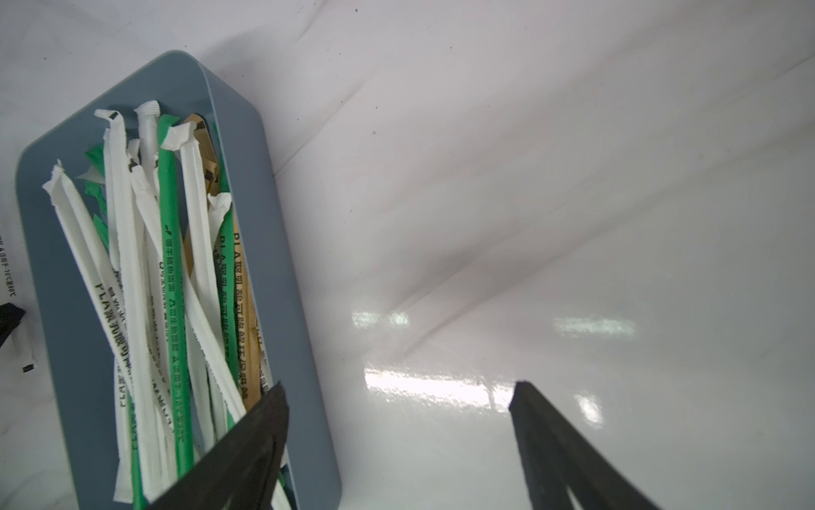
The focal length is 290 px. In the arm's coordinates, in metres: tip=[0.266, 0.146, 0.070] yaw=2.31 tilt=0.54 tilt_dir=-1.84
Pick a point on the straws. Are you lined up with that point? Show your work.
Straws: at (171, 265)
Where the gripper would land: (435, 350)
Gap right in the image: about -0.134 m
Gap up in the image: about 0.042 m
Image right, in the arm's axes = (cos(yaw), sin(yaw)) = (cos(2.31), sin(2.31)) = (-0.674, 0.739)
Image up, in the arm's axes = (-sin(yaw), cos(yaw)) = (-0.739, -0.674)
Move = gap right * image right + gap up * image up = -0.134 * (-0.674, 0.739) + 0.042 * (-0.739, -0.674) = (0.059, -0.127) m
Target = tip + move = (0.266, 0.146) + (0.059, -0.127) = (0.325, 0.019) m
Distance to move = sqrt(0.059^2 + (-0.127)^2) = 0.140 m
Lined up (within 0.02 m)? 0.140 >= 0.02, so no
